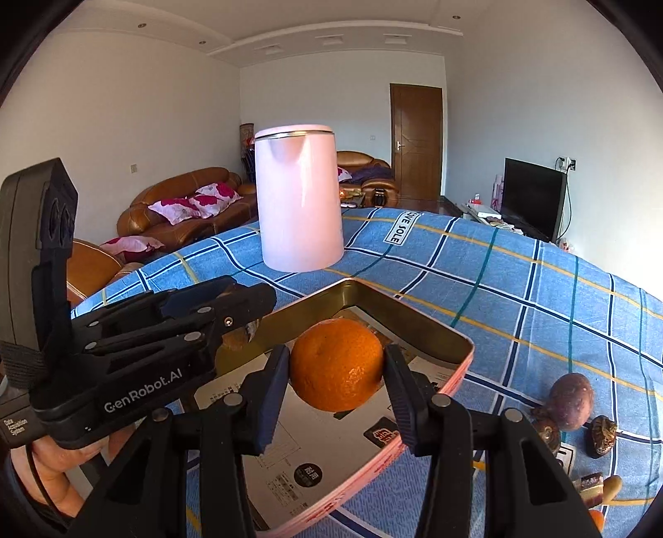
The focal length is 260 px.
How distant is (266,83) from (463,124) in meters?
3.23

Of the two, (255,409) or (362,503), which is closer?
(255,409)

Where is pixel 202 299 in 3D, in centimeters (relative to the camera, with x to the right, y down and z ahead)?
(-8.9, 0.9, 15.6)

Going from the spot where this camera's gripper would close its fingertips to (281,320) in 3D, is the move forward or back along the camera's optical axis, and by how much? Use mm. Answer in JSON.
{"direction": "forward", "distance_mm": 96}

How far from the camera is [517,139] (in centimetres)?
150.9

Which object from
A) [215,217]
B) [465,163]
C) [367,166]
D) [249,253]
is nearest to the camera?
[249,253]

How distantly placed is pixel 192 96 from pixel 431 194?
13.568 feet

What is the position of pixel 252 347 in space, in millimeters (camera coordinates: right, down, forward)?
(-75, 57, 221)

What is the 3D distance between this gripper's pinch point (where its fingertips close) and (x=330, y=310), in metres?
0.14

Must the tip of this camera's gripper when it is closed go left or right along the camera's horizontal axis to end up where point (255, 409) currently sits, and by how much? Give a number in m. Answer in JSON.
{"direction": "left", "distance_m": 0.027}

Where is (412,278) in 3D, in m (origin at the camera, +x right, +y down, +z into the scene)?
(0.110, -0.009, 0.347)

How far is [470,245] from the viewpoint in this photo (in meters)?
0.35

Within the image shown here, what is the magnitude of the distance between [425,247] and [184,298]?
1.139ft

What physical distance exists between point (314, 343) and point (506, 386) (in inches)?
7.45

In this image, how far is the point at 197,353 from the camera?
0.08 metres

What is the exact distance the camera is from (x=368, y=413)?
0.18 m

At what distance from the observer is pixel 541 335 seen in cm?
22.3

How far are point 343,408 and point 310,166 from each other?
30.3 centimetres

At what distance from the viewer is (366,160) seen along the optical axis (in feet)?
11.44

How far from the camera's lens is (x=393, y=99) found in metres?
3.26

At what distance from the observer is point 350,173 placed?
131.88 inches

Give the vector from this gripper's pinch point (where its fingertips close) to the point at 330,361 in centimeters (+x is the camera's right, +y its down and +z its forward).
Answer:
(-0.3, -0.5, -2.7)

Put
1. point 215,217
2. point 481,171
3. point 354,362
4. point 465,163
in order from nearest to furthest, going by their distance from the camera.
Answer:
point 354,362
point 215,217
point 481,171
point 465,163

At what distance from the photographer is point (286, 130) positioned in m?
0.28

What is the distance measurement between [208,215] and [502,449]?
8.214 feet

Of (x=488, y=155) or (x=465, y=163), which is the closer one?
(x=488, y=155)

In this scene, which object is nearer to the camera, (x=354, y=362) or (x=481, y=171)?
(x=354, y=362)
